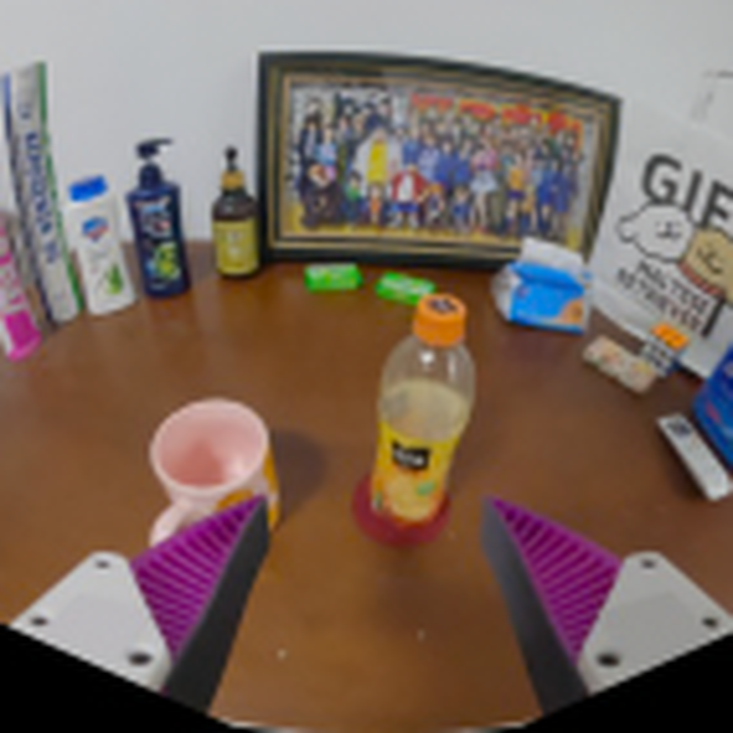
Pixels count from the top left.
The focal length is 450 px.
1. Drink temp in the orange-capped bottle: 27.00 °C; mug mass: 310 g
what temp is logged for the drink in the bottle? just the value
27.00 °C
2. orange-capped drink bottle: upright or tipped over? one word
Upright
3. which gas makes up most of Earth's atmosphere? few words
Nitrogen
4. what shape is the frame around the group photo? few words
Roughly rectangular
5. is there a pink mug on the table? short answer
Yes, there is
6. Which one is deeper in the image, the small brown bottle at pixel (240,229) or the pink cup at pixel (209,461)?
small brown bottle
